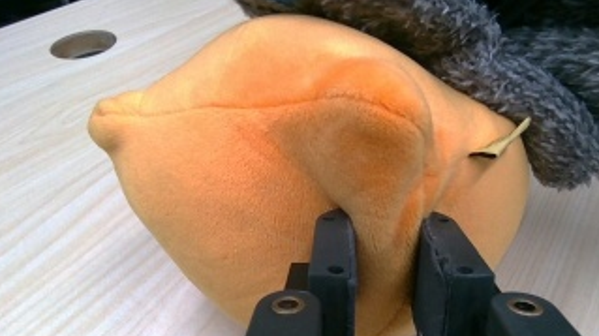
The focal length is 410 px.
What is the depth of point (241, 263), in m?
0.111
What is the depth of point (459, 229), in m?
0.093
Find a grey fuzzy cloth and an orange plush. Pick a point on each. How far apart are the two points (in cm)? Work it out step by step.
Grey fuzzy cloth: pixel (547, 59), depth ≈ 13.0 cm
Orange plush: pixel (301, 124), depth ≈ 9.1 cm
Gap in the image plane ≈ 8.1 cm
Depth gap = 13.0 - 9.1 = 3.9 cm
Distance = √(gap in the image plane² + depth gap²) = √(8.1² + 3.9²) = 9.0 cm
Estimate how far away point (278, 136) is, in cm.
9.5
